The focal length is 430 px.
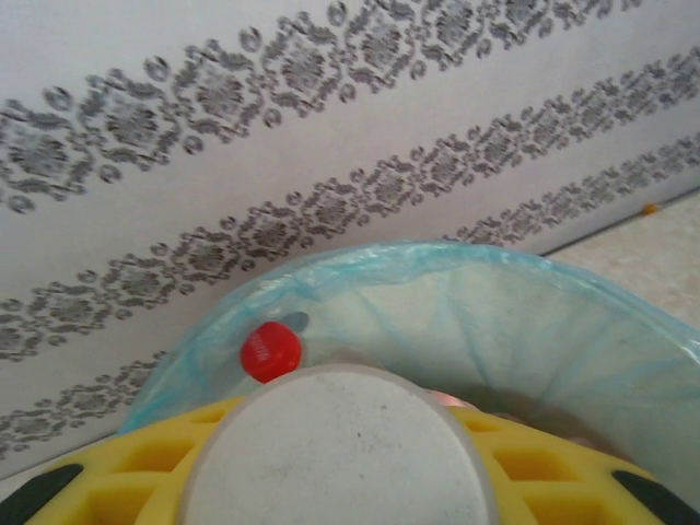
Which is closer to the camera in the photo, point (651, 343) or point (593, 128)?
point (651, 343)

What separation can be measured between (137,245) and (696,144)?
0.69m

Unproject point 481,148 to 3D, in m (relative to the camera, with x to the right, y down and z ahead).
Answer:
(0.136, -0.115, 0.419)

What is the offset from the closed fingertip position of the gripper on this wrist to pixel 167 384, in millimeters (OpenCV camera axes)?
(-81, 20, 103)

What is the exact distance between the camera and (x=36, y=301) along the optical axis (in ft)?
1.11

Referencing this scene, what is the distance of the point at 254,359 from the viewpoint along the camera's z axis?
0.21m

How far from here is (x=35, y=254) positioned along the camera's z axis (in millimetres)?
312

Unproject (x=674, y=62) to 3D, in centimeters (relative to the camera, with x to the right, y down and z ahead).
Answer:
(34.2, -20.9, 43.9)

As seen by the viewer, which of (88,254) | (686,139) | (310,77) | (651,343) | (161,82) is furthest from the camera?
(686,139)

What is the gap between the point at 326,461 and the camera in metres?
0.06

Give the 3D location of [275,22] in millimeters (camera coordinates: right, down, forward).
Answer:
(-43, -154, 269)

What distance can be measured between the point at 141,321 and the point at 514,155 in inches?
15.93

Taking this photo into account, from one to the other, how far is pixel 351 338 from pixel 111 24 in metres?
0.23

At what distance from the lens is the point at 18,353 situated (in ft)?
1.21

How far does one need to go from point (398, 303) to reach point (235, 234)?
0.602 feet

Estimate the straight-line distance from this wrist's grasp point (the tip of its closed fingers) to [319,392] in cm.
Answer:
3.1

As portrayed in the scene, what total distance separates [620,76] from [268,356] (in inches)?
17.46

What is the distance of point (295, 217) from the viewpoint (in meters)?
0.39

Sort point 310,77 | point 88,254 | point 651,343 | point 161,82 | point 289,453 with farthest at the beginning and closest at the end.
1. point 88,254
2. point 310,77
3. point 161,82
4. point 651,343
5. point 289,453

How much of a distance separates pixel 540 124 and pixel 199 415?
0.45 meters

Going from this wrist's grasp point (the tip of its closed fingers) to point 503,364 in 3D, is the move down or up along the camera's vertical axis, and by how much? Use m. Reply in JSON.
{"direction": "down", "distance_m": 0.030}

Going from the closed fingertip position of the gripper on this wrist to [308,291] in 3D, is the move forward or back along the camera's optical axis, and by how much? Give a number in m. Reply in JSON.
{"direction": "forward", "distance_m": 0.140}

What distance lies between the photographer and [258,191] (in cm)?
35.2

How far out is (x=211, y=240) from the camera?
0.37 m

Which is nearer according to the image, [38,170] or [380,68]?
[38,170]

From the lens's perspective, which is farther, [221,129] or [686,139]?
[686,139]

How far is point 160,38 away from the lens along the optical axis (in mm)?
251
